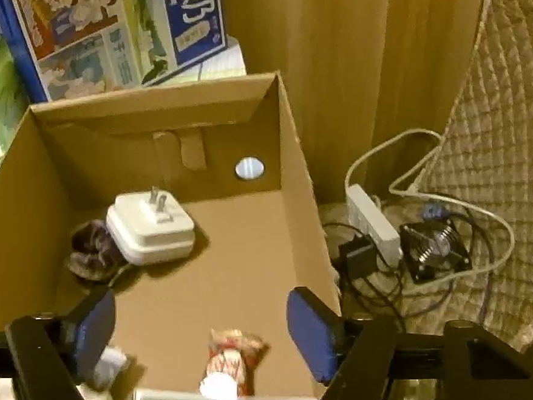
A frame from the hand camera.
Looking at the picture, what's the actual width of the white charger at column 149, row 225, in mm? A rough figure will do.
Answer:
I'd put it at 69 millimeters.
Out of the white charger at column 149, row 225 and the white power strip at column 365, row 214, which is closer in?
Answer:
The nearer one is the white charger.
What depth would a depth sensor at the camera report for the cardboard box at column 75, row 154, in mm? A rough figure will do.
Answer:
The depth is 395 millimeters.
